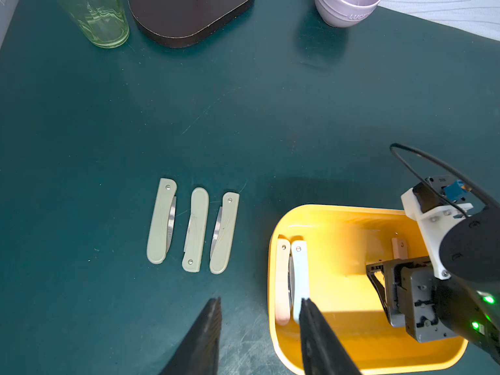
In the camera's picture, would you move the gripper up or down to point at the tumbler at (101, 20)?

up

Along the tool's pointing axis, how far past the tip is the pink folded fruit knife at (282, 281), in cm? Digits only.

13.7

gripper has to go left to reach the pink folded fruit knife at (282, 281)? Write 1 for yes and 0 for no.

0

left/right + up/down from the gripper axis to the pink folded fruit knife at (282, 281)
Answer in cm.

right by 2.5 and down by 13.2

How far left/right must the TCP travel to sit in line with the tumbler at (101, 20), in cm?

left by 20.8

